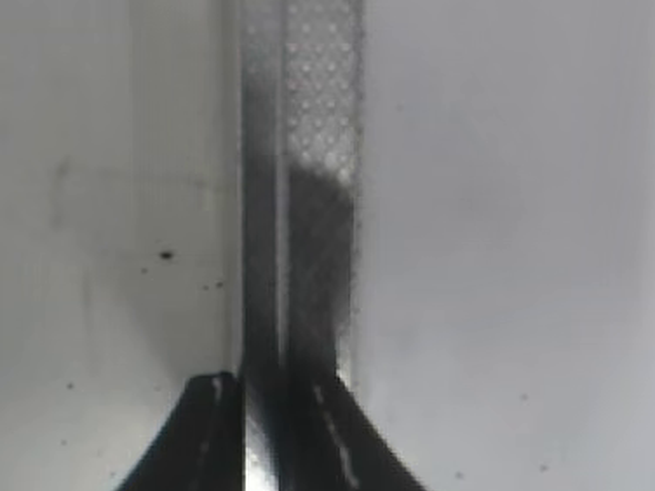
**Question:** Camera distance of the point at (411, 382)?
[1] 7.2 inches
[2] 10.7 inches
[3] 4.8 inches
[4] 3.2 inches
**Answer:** 3

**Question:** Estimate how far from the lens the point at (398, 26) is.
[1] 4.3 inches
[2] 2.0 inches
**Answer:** 1

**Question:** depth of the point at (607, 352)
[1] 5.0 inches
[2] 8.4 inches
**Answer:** 1

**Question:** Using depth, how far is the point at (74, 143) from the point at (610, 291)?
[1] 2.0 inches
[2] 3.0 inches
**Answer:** 2

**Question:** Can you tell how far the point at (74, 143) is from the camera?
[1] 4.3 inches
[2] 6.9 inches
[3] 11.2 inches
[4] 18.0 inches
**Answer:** 1

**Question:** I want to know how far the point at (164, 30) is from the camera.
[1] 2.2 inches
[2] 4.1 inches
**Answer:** 2

